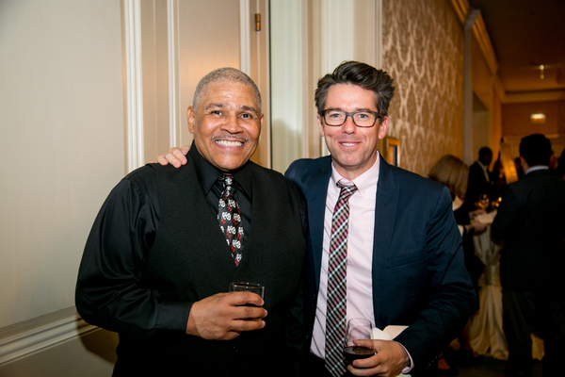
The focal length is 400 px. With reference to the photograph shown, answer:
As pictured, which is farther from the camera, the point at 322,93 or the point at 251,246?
the point at 322,93

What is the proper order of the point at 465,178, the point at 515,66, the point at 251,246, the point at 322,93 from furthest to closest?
the point at 515,66, the point at 465,178, the point at 322,93, the point at 251,246

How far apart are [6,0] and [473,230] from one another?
3463mm

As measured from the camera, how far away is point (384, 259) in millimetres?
1465

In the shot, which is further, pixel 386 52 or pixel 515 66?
pixel 515 66

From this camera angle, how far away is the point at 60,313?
129 cm

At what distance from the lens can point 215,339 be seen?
1.19 m

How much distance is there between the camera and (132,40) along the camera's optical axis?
1494 mm

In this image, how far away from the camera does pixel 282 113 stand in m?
2.52

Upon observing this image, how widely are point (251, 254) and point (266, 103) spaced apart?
4.22 feet

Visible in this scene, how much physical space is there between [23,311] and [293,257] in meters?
0.85

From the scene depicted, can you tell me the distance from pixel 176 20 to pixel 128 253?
1049 millimetres

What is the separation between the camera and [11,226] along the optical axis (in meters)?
1.14

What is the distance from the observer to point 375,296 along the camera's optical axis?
57.6 inches

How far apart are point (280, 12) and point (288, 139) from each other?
2.56 feet

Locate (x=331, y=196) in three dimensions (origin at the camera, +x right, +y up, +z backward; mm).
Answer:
(204, -33, -1669)

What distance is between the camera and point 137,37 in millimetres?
1509

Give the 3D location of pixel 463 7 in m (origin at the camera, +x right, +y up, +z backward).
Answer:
(2.68, 2.68, -5.98)

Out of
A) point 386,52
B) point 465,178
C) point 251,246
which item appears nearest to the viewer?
point 251,246

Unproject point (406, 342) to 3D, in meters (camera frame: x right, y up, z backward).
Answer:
(0.40, -0.50, -1.32)

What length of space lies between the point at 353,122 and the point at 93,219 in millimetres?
1013

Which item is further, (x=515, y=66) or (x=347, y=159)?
(x=515, y=66)

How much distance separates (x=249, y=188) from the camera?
1.49 meters
